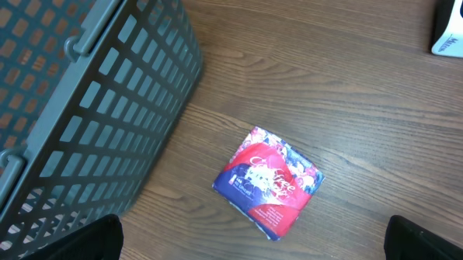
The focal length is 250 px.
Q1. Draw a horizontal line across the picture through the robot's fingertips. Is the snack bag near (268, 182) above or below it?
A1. Above

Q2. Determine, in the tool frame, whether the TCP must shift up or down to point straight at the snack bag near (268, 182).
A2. Down

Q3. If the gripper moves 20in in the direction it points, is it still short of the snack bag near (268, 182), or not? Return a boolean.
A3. False

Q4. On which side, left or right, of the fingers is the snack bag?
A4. Right

